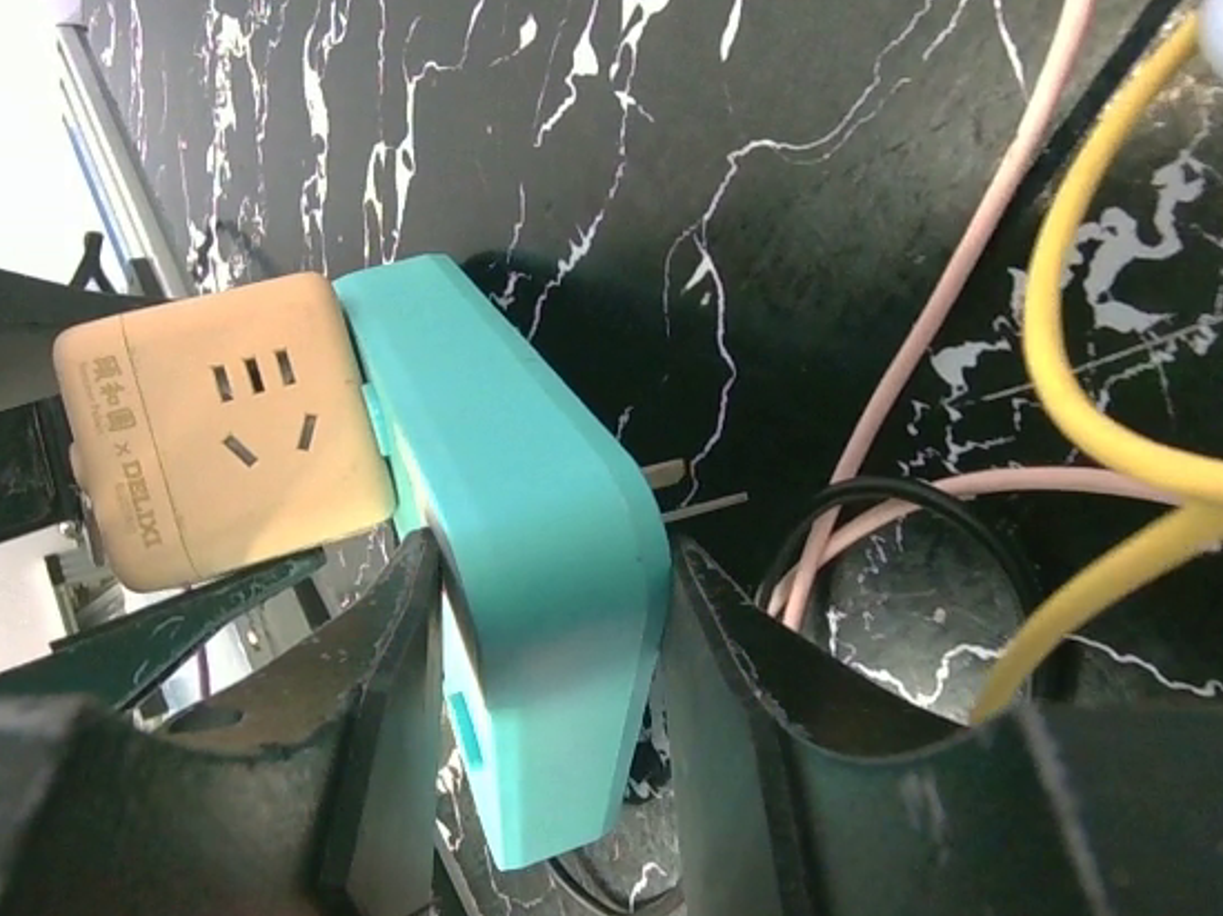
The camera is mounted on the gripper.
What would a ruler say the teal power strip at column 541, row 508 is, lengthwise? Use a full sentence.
Based on the photo, the length of the teal power strip at column 541, row 508 is estimated at 128 millimetres.
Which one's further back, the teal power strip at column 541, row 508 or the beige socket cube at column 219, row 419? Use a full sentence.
From the camera's viewpoint, the farther of the teal power strip at column 541, row 508 and the beige socket cube at column 219, row 419 is the beige socket cube.
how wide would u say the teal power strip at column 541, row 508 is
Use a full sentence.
Width-wise, the teal power strip at column 541, row 508 comes in at 30 millimetres.
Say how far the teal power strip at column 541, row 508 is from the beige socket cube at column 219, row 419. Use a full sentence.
A string stretched from the teal power strip at column 541, row 508 to the beige socket cube at column 219, row 419 would measure 86 millimetres.
